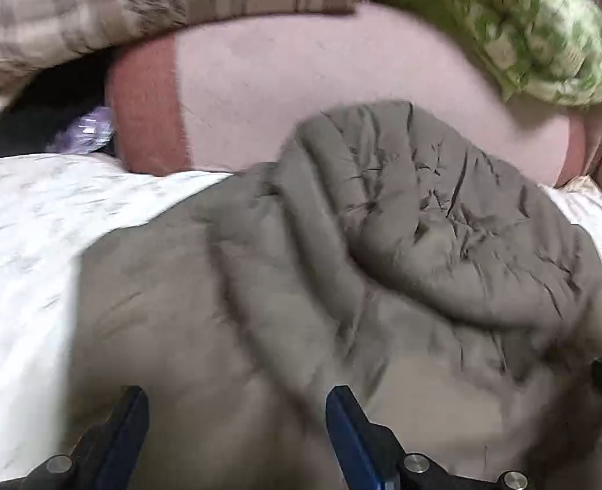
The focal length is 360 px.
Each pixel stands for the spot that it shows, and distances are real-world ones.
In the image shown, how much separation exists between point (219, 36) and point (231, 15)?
0.116ft

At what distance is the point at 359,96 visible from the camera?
0.42m

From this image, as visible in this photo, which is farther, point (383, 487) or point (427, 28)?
point (427, 28)

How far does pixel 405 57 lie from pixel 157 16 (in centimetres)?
31.1

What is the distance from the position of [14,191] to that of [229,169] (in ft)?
0.92

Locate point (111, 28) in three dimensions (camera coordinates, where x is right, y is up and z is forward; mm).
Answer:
(-206, 271, 326)

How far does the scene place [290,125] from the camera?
42.0 centimetres

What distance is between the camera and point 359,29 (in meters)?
0.41

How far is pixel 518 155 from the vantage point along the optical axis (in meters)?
0.48

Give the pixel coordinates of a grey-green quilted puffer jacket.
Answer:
[358,283]

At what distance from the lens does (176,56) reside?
1.222 ft

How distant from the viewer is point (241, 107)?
1.314 ft

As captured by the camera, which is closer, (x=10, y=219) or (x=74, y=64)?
(x=10, y=219)

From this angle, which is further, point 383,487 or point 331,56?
point 331,56

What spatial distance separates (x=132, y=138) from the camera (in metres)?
0.41

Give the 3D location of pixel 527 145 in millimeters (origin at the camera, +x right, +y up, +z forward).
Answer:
(366, 171, 474)

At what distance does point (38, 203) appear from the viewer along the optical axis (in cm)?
33.6

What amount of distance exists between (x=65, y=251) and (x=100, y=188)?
0.12m
